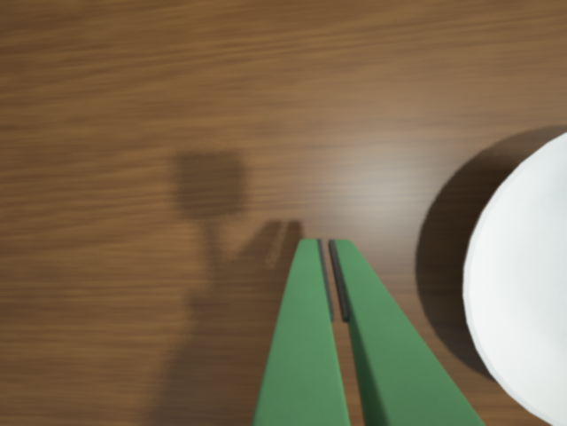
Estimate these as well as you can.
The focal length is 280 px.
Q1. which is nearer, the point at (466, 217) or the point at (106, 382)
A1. Looks like the point at (466, 217).

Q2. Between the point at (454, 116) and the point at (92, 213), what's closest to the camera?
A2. Should be the point at (454, 116).

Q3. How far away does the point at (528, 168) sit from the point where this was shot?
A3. Somewhere near 14.4 cm.

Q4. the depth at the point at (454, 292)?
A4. Looks like 18.0 cm.

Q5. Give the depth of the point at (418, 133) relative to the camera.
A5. Roughly 17.5 cm.

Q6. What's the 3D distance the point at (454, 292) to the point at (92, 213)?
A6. 25.5 cm or so.

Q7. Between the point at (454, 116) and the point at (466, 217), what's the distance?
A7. Somewhere around 6.4 cm.

